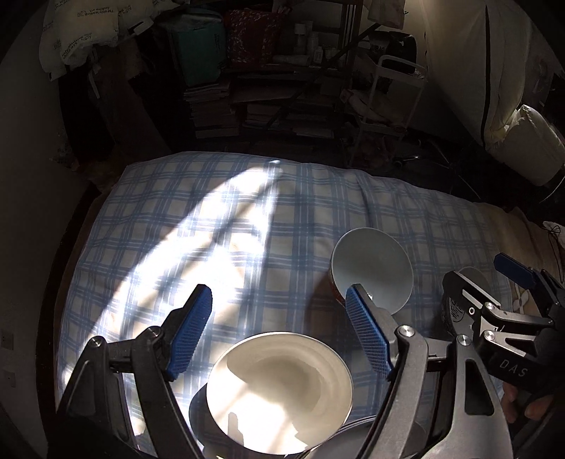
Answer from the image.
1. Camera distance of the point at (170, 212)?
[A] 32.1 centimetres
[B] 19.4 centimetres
A
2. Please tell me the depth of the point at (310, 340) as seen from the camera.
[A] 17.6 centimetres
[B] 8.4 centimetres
A
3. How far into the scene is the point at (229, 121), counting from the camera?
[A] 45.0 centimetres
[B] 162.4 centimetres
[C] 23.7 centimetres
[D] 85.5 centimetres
D
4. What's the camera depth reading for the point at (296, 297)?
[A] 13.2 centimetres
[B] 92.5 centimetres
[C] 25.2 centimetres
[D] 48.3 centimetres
C
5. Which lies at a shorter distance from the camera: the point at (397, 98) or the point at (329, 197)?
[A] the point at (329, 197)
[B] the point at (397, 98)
A
